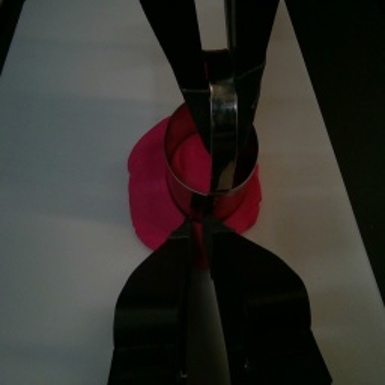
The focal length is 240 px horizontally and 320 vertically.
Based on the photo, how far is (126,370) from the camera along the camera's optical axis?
0.07 metres

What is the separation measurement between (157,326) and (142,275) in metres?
0.02

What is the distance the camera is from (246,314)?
0.239ft

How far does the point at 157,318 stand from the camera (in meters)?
0.07

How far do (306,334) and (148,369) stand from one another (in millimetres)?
48

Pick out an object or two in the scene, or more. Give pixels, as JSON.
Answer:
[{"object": "plain white cutting board", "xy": [75, 150]}]

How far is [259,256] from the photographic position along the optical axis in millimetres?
93

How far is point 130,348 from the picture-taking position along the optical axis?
0.228 ft

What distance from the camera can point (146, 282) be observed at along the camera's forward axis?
0.267ft

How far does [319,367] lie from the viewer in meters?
0.06

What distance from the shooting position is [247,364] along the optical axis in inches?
2.98

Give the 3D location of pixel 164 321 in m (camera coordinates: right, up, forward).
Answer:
(-0.008, -0.029, 0.070)

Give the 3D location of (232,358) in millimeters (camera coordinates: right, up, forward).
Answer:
(17, -53, 100)
